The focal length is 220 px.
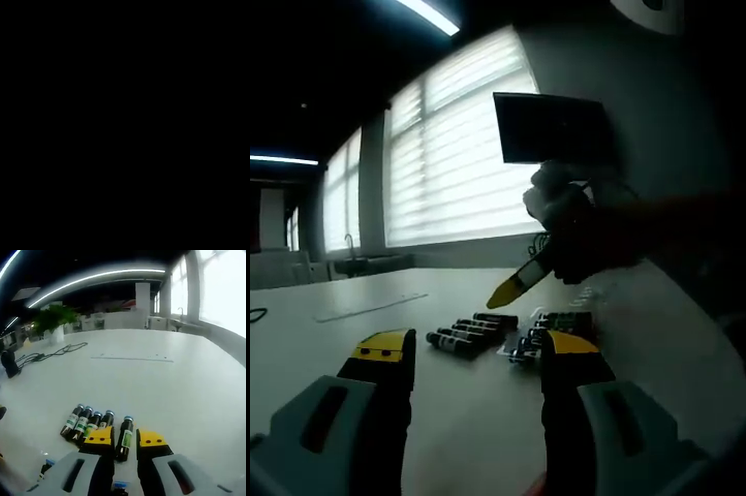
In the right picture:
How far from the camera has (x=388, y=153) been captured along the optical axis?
1.891m

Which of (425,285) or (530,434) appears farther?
(425,285)

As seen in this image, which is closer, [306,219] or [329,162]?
[329,162]

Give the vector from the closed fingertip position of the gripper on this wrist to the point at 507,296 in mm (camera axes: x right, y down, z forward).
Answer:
(30, 8, 149)

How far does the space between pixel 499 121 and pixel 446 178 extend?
862 millimetres

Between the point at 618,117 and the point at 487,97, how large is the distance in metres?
0.929

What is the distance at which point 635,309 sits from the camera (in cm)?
26.6

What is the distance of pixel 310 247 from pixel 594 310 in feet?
16.672

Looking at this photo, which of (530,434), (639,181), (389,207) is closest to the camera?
(530,434)

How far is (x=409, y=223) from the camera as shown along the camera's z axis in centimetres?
178.7

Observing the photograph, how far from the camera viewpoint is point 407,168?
175.1 centimetres

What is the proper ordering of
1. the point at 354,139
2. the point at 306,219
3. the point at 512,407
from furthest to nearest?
1. the point at 306,219
2. the point at 354,139
3. the point at 512,407

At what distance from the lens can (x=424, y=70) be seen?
1575 millimetres

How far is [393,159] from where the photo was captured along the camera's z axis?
73.02 inches

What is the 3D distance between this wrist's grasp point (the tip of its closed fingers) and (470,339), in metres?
0.116

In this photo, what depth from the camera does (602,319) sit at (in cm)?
26.5

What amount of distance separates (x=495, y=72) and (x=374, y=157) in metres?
1.586

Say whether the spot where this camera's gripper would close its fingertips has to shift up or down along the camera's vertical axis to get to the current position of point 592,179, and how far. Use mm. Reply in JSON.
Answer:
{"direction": "up", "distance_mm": 389}

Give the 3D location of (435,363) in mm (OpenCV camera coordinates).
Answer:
(-64, 123, 202)

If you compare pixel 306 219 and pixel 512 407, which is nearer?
pixel 512 407

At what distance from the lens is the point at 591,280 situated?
49.8 cm

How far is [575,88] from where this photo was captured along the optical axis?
3.064ft

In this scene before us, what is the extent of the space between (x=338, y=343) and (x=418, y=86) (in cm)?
229.9

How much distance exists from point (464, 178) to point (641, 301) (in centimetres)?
138.8

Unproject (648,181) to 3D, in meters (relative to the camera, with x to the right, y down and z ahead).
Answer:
(0.724, -0.312, 0.819)

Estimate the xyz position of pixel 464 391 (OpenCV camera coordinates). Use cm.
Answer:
(-2.5, 12.0, 15.1)

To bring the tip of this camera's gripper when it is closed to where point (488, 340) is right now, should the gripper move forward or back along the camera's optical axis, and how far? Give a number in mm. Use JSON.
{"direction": "forward", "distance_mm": 112}
